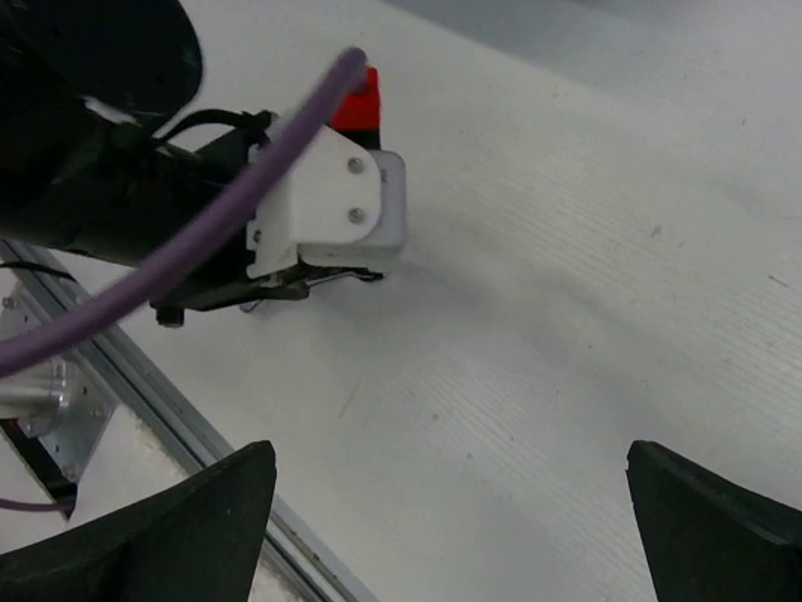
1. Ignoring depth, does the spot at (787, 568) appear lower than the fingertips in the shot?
yes
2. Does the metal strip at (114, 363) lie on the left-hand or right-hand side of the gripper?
left
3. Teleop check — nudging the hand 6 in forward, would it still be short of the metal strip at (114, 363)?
yes
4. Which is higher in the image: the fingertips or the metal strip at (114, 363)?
the metal strip at (114, 363)
